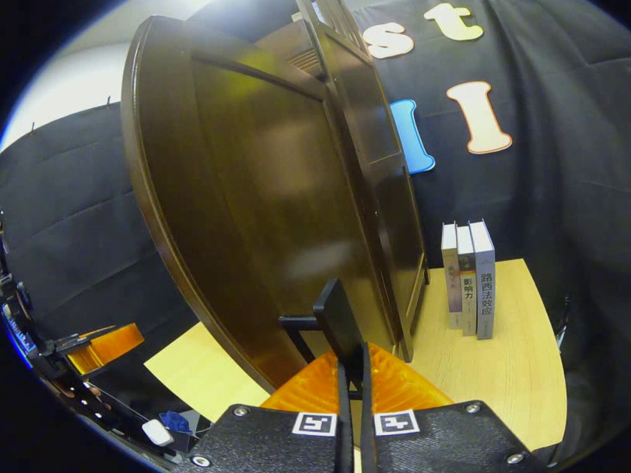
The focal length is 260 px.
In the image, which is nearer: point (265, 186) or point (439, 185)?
point (265, 186)

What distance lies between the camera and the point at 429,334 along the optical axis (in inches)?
18.41

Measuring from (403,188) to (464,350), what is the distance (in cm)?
41.6

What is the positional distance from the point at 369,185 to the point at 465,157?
1.931 ft

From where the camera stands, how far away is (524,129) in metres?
0.531

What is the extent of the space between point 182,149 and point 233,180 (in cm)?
3.8

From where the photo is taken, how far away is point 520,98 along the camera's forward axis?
0.493 metres

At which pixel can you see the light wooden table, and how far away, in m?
[510, 369], 0.276 m

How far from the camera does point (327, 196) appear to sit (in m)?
0.248

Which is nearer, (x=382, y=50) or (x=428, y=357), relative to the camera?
(x=428, y=357)

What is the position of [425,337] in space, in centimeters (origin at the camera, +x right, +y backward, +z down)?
(23.3, -46.5, 25.3)

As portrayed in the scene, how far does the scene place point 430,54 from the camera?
594 mm

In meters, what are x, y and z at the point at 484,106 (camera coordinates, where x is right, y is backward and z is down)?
(0.541, -0.582, -0.502)

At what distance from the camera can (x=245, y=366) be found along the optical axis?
117 millimetres

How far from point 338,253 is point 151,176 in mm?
194

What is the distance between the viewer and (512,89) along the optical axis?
1.632 feet

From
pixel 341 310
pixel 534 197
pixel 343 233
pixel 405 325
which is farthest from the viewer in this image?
pixel 534 197

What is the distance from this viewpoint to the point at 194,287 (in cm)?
10.0
